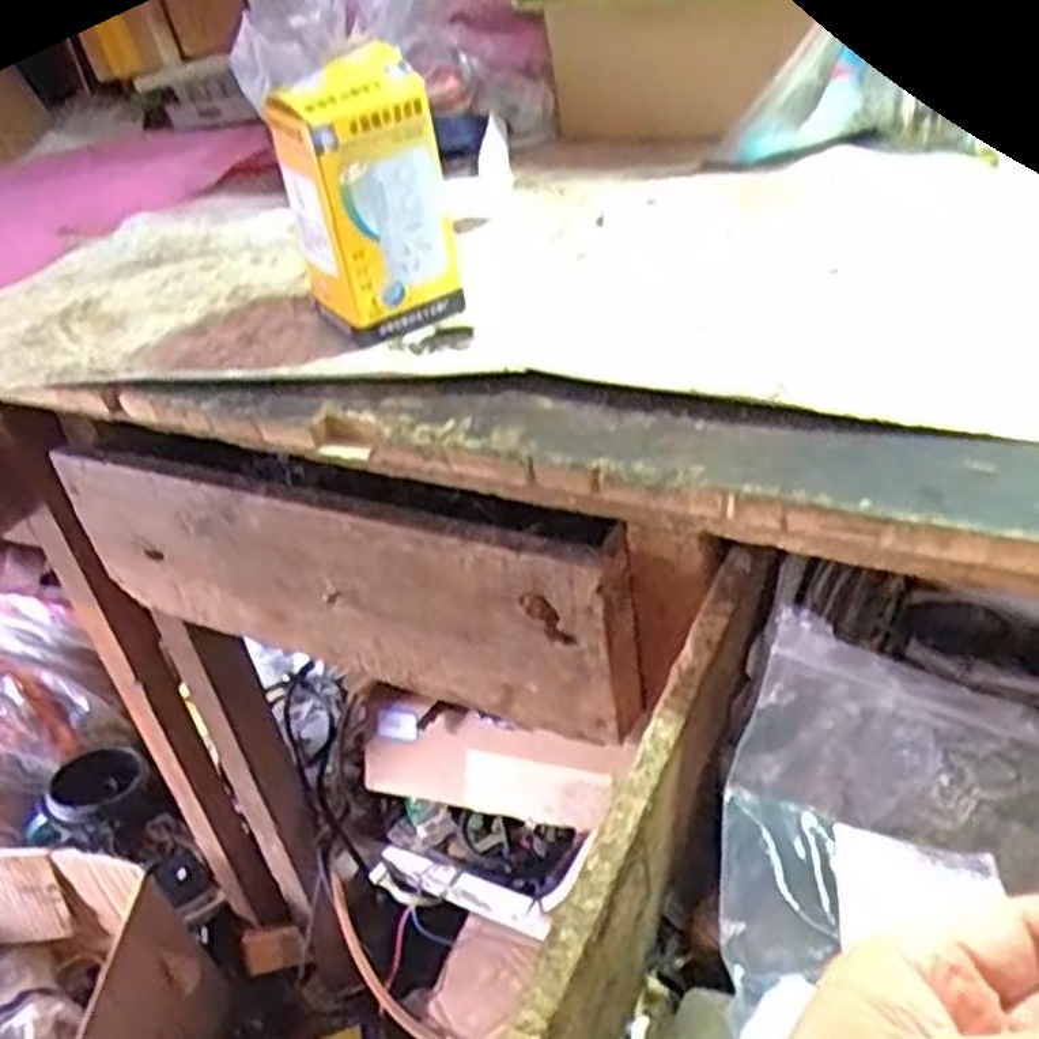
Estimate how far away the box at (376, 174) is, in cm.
52.3
